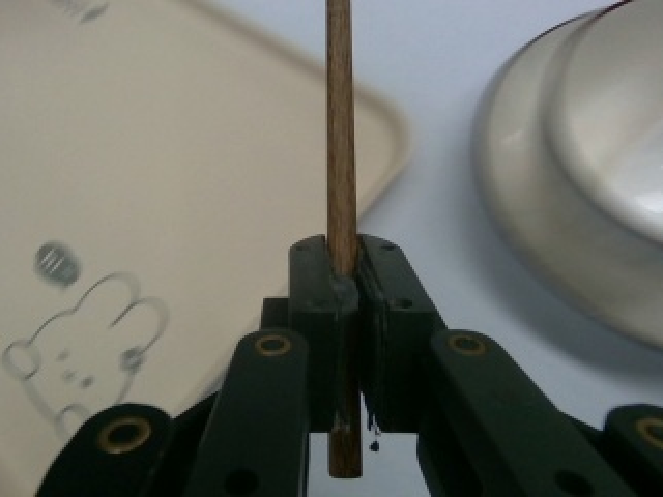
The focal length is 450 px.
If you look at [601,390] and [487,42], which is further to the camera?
[487,42]

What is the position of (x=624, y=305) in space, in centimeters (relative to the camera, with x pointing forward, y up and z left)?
(18.6, -2.3, -11.6)

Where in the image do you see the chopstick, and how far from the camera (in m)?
[340, 125], 0.097 m

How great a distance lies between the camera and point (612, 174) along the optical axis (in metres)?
0.189

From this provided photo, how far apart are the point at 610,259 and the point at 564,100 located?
0.066 m

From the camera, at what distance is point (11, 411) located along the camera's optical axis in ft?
0.677

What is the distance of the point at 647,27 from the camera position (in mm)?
185

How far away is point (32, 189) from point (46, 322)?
0.086 metres

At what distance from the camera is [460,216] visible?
9.16 inches

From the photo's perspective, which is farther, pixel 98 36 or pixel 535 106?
pixel 98 36

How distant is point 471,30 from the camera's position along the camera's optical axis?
0.279 meters

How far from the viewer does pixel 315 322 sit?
77 mm

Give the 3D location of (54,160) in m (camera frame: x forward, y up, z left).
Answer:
(0.263, 0.054, 0.168)

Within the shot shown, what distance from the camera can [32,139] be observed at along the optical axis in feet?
0.887

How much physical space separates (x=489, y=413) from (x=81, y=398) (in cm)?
21.1

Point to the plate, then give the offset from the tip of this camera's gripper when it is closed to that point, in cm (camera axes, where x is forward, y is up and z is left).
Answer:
[529,208], offset (8.2, 2.3, -8.1)

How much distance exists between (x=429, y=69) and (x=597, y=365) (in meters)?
0.180

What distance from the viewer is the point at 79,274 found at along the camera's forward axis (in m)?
0.232

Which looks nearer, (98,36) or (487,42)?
(487,42)
